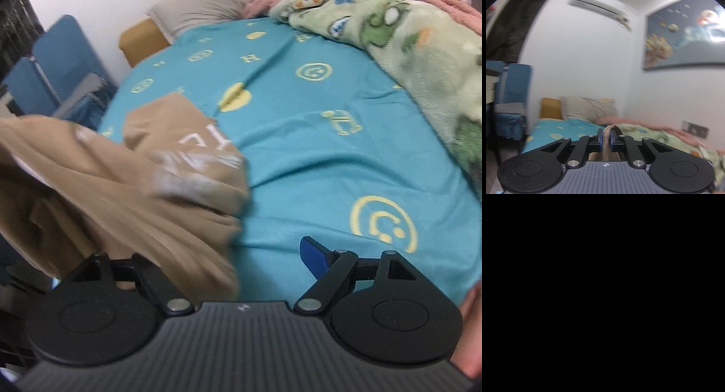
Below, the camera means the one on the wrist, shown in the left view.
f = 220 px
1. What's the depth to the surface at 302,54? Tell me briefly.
Close to 46.3 centimetres.
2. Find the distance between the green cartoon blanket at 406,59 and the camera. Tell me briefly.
It's about 25.2 centimetres away.
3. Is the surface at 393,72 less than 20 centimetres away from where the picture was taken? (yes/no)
no
